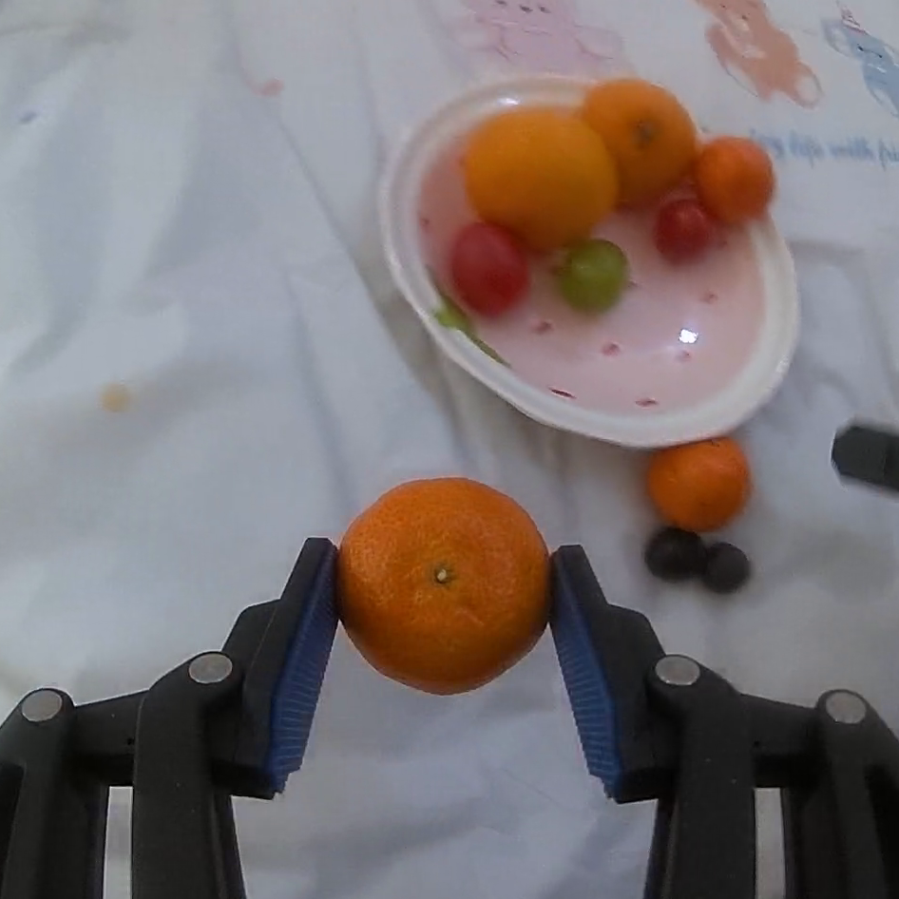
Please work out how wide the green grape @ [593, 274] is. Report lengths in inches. It's about 1.1 inches across.
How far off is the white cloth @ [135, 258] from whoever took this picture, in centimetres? Around 20.3 centimetres.
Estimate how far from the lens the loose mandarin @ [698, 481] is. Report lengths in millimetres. Somewhere near 203 millimetres.
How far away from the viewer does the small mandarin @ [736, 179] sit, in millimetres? The small mandarin @ [736, 179] sits about 230 millimetres away.
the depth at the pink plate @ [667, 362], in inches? About 9.7 inches.
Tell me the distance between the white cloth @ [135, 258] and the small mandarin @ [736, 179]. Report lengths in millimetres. approx 262 millimetres
